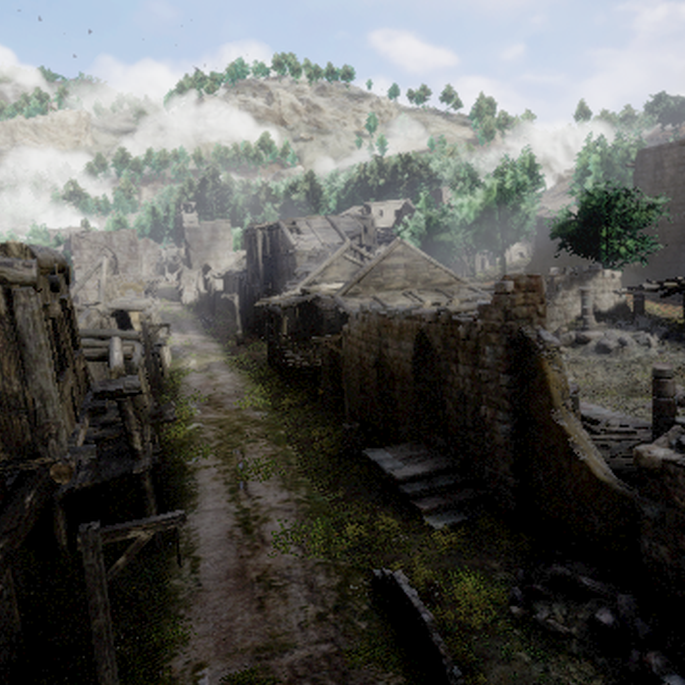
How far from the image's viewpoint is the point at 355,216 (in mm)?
58576

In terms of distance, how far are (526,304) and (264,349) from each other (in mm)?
38032

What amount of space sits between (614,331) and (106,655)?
28351 millimetres

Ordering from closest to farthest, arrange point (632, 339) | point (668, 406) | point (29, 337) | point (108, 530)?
point (29, 337)
point (108, 530)
point (668, 406)
point (632, 339)

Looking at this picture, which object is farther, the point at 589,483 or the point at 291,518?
the point at 291,518

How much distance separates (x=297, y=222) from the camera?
185 feet

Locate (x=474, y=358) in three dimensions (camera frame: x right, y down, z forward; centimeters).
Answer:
(393, 46, 1881)

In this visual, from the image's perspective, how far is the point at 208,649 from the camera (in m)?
13.1

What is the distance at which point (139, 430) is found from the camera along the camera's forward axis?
17.6 m

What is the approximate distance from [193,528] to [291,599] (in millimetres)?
4901

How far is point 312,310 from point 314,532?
2466 centimetres

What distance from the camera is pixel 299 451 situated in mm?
24785

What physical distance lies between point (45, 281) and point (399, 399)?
16.5m

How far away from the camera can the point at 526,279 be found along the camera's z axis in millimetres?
16620

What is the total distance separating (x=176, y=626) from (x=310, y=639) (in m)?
3.16

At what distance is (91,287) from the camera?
186 ft

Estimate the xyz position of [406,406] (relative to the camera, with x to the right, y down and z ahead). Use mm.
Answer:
(2399, 2406, 23730)

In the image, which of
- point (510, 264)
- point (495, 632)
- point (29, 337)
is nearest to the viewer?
point (29, 337)

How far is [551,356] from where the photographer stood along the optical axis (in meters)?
16.1

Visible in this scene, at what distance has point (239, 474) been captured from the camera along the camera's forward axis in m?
22.4

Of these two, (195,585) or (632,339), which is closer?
(195,585)

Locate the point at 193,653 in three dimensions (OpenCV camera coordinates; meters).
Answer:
(-3.14, 6.44, 13.10)

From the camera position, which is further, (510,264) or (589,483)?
(510,264)
